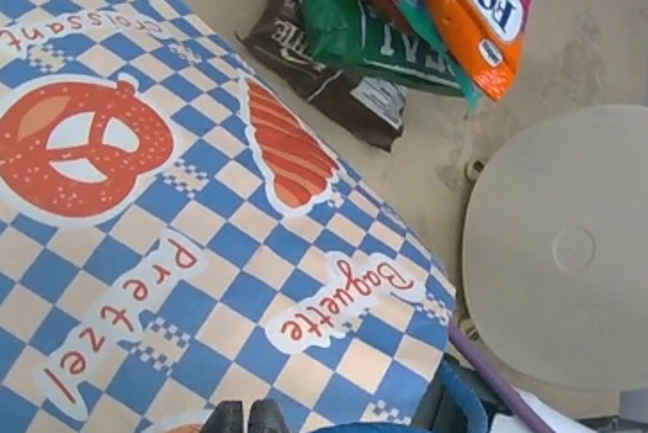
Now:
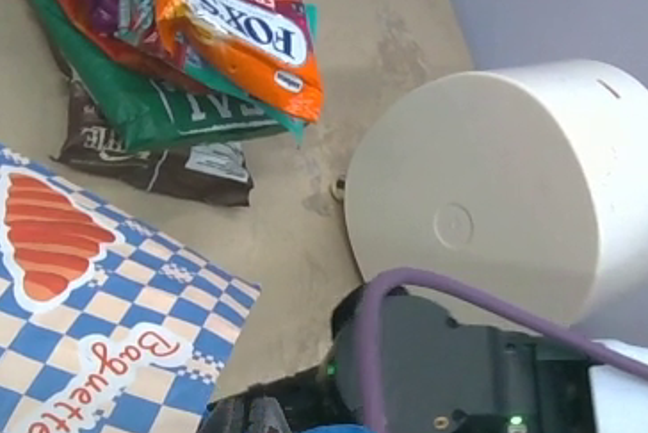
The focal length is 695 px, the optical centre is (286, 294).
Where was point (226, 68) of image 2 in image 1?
[441, 18]
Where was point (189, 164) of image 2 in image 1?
[355, 92]
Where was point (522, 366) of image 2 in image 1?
moved
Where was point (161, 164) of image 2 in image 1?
[330, 81]
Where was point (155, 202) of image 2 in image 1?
[308, 114]
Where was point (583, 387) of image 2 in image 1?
moved
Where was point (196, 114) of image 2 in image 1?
[386, 48]
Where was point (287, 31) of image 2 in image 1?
[510, 4]
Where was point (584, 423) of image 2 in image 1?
moved
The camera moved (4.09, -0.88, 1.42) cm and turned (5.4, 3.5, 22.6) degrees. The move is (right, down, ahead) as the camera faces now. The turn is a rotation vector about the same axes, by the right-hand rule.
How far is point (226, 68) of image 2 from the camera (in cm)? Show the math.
Same point in image 1: (441, 18)
Lens distortion: small
Without the rotation = (441, 18) rotated by (-5.4, -3.5, -22.6) degrees = (293, 63)
Shift in x = 293 - 226 = 67 px
Pixels from centre = 293 - 286 = 7 px
Depth = (focal length * move right - pixels from centre * move ahead) / shift = (695 * 4.09 - 7 * 1.42) / 67 = (2842.55 - 9.94) / 67 = 2832.61 / 67 = 42.3 cm
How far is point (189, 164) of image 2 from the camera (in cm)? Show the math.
Same point in image 1: (355, 92)
Lens distortion: small
Without the rotation = (355, 92) rotated by (-5.4, -3.5, -22.6) degrees = (244, 157)
Shift in x = 244 - 189 = 55 px
Pixels from centre = 244 - 286 = -42 px
Depth = (focal length * move right - pixels from centre * move ahead) / shift = (695 * 4.09 - (-42) * 1.42) / 55 = (2842.55 - (-59.64)) / 55 = 2902.19 / 55 = 52.8 cm
